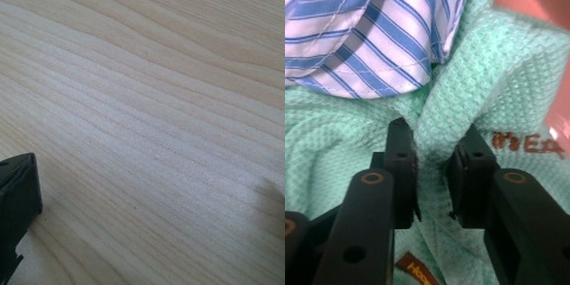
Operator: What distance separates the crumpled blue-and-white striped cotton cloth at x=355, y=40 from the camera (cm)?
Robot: That's 9.2 centimetres.
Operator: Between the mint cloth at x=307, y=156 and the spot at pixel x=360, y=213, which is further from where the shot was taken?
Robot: Looks like the mint cloth at x=307, y=156.
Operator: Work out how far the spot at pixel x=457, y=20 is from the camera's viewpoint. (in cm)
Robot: Close to 9.3 centimetres.
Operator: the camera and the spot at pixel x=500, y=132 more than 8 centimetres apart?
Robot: yes
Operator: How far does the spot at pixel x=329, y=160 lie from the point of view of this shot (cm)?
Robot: 11.5 centimetres or so.
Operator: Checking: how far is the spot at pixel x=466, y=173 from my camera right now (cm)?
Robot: 8.2 centimetres or so.
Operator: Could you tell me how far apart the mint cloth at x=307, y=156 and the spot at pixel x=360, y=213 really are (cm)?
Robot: Around 6.1 centimetres, point to point.
